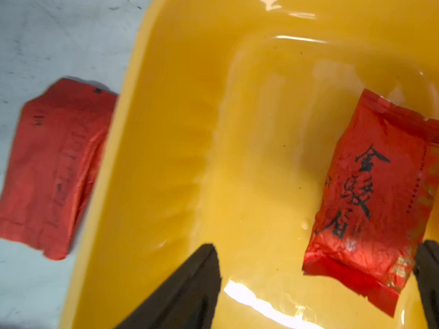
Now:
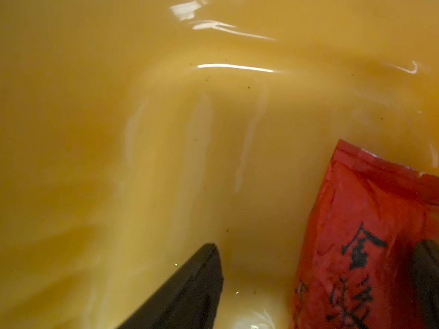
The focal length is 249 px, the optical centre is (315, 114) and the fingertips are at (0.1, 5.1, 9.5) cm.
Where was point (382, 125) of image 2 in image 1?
[399, 81]
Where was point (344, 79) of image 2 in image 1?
[371, 47]
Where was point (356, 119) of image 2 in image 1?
[380, 76]
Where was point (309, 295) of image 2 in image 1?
[332, 183]
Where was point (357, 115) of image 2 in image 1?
[380, 73]
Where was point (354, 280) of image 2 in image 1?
[361, 178]
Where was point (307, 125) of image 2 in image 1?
[342, 78]
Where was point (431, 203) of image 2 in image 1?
[435, 142]
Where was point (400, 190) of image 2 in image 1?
[407, 128]
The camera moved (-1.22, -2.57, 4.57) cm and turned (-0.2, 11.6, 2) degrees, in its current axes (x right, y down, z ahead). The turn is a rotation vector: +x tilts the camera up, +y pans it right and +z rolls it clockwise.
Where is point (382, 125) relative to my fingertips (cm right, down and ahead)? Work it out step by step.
Match in image 1: (399, 81)
Lens distortion: small
With the camera's turn undone = (399, 81) rotated by (0.2, -11.6, -2) degrees = (345, 80)
Disparity in y = 80 - 125 = -45 px
Pixels from centre = 80 - 114 = -34 px
Depth = (focal length · move down - pixels from centre · move ahead) / disparity = (249 · (-2.57) - (-34) · 4.57) / (-45) = (-639.93 - (-155.38)) / (-45) = -484.55 / (-45) = 10.8 cm
Right of the camera = (x - centre x) · depth / focal length = (382 - 315) · 10.8 / 249 = 2.9 cm
Down from the camera = (y - centre y) · depth / focal length = (125 - 114) · 10.8 / 249 = 0.5 cm
From the fingertips = (right, down, depth) - fingertips = (2.9, 0.5, 10.8) - (0.1, 5.1, 9.5) = (2.8, -4.6, 1.3) cm
If I closed now, would that point be between the fingertips? no
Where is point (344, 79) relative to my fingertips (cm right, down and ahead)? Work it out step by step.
Match in image 1: (371, 47)
Lens distortion: small, but non-square pixels can throw off triangulation
Depth ≈ 11.3 cm
Right of the camera = (x - centre x) · depth / focal length = (344 - 315) · 11.3 / 249 = 1.3 cm
Down from the camera = (y - centre y) · depth / focal length = (79 - 114) · 11.3 / 249 = -1.6 cm
From the fingertips = (right, down, depth) - fingertips = (1.3, -1.6, 11.3) - (0.1, 5.1, 9.5) = (1.2, -6.7, 1.8) cm
If I closed now, would that point be between the fingertips? no
